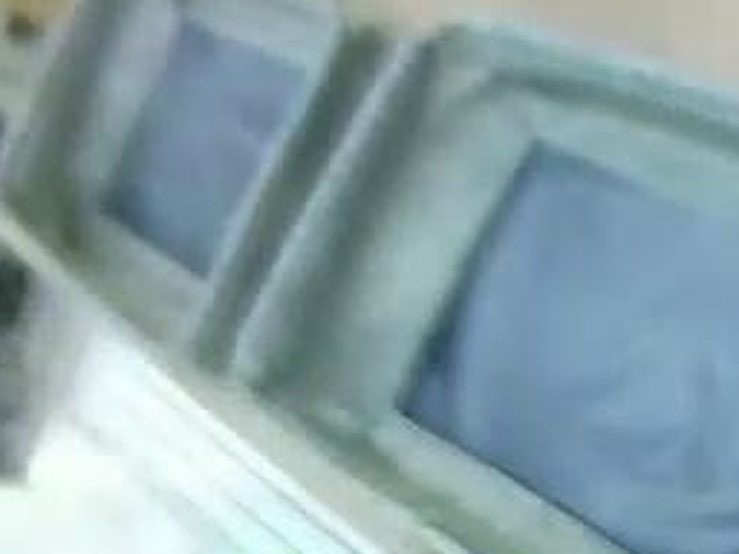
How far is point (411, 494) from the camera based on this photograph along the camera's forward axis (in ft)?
1.62

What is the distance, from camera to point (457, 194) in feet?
1.83

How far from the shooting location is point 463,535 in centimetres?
45.1

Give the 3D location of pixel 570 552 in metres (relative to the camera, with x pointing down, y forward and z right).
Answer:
(0.128, 0.471, 0.091)

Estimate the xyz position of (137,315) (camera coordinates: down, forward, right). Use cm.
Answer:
(2.4, 69.0, -15.5)

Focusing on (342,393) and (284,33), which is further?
(284,33)

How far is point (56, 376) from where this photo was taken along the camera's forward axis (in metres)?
1.05

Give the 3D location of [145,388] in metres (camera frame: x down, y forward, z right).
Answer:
(0.098, 0.943, -0.206)

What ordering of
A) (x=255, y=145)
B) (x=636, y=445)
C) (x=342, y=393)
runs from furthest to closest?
(x=255, y=145) > (x=342, y=393) > (x=636, y=445)

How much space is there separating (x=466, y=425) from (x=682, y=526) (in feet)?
0.42

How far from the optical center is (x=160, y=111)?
30.46 inches

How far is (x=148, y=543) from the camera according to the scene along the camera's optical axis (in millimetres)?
861

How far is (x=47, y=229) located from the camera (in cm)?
78.2

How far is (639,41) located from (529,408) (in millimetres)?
203

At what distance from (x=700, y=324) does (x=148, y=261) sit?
0.41 m

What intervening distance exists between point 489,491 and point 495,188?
16.2 cm

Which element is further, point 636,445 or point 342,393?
point 342,393

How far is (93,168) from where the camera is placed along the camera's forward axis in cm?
79.4

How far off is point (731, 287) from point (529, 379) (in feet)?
0.38

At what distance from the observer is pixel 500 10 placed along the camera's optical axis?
60.0 centimetres

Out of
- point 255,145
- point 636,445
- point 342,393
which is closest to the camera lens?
point 636,445

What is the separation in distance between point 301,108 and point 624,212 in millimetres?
184
